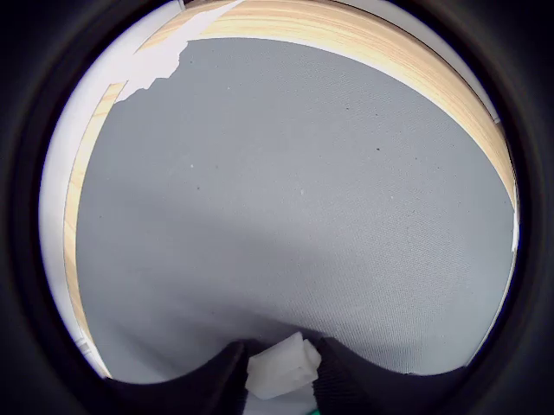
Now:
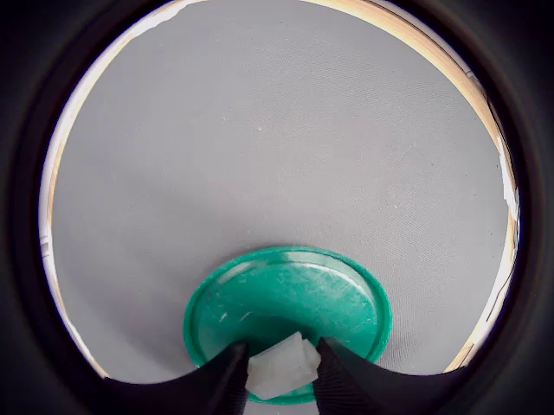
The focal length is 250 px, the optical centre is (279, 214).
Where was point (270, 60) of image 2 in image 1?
[380, 244]
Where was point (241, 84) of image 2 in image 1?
[353, 286]
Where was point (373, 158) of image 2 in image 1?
[439, 317]
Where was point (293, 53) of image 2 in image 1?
[401, 225]
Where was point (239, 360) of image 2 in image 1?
on the gripper
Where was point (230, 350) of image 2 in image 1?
on the gripper
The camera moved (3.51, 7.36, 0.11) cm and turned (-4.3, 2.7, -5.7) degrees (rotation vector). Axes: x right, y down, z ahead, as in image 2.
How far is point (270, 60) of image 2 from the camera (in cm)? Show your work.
In image 1: (380, 244)
Lens distortion: too large to triangulate
Depth ≈ 8.2 cm
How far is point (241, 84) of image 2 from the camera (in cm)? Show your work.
In image 1: (353, 286)
Lens distortion: too large to triangulate
Depth ≈ 8.2 cm
